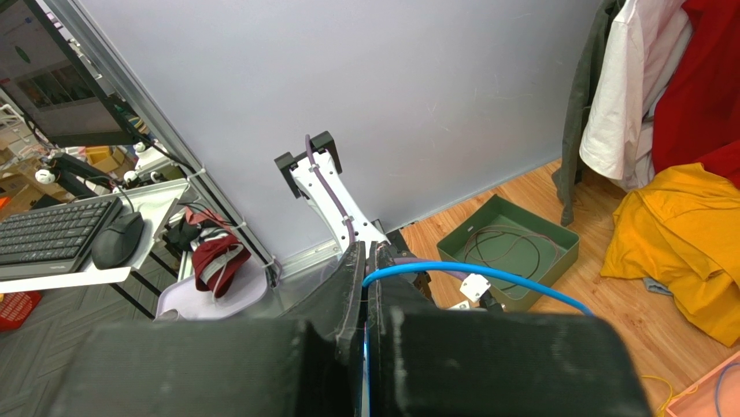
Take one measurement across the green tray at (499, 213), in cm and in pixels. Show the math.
Physical span ≈ 22.3 cm
Edges: (460, 225), (577, 254)
Span in pixels = √((577 − 460)² + (254 − 225)²) = 121 px
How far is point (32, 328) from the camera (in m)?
2.518
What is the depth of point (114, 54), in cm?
61.9
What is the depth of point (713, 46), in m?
0.661
